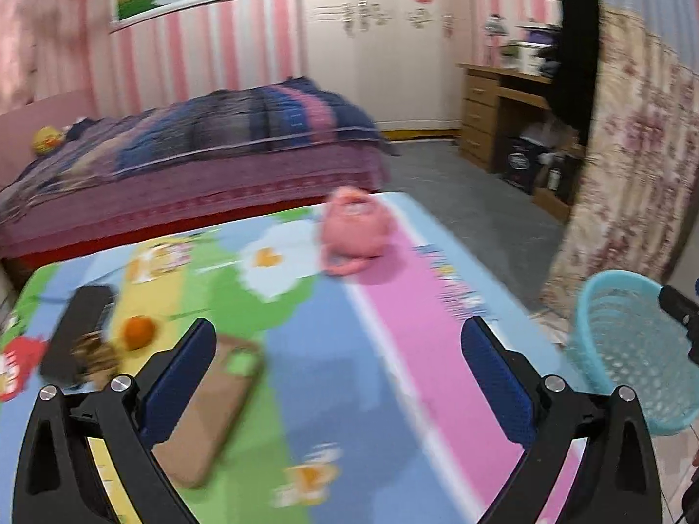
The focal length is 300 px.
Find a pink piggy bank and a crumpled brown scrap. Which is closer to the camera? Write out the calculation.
Pink piggy bank: pixel (356, 229), depth ≈ 32.7 cm
Crumpled brown scrap: pixel (93, 356), depth ≈ 20.4 cm
Depths: 20.4 < 32.7
Answer: crumpled brown scrap
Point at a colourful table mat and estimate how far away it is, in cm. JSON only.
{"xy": [386, 365], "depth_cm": 23.8}
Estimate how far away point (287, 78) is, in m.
2.600
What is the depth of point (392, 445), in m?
0.179
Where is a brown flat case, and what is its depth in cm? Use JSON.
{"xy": [210, 409], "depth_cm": 20.1}
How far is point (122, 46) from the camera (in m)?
1.925
